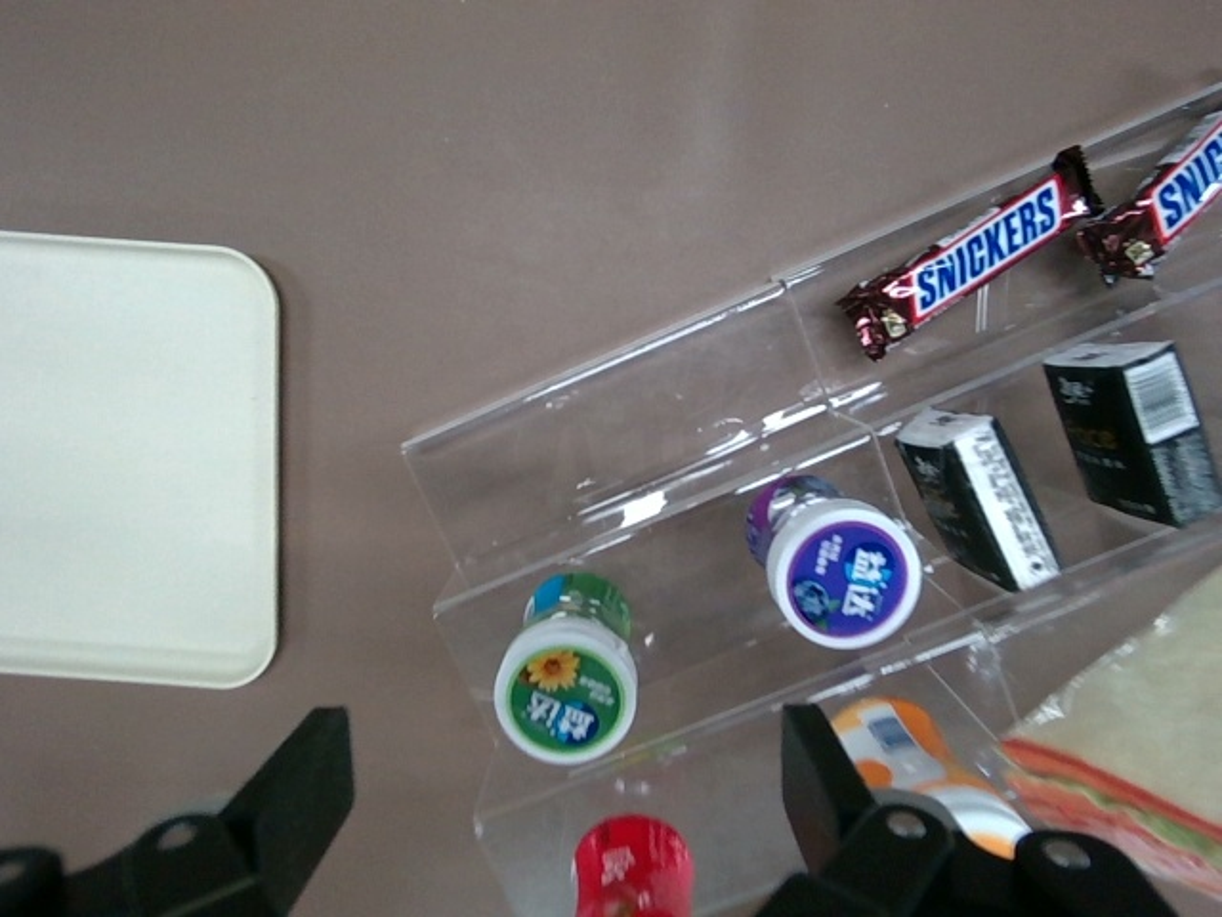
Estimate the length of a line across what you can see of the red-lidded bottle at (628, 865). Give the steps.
Actual size ≈ 4.8 cm
Endpoints: (575, 865), (694, 865)
Size in the image = 694 − 575 = 119 px
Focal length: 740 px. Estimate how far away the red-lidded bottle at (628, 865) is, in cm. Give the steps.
Depth = focal length × actual size ÷ size in the image = 740 × 4.8 ÷ 119 = 29.8 cm
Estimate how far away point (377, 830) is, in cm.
47.4
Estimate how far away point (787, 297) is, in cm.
42.4
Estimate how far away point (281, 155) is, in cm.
42.0
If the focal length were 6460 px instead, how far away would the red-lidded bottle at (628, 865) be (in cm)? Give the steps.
Depth = focal length × actual size ÷ size in the image = 6460 × 4.8 ÷ 119 = 260.6 cm
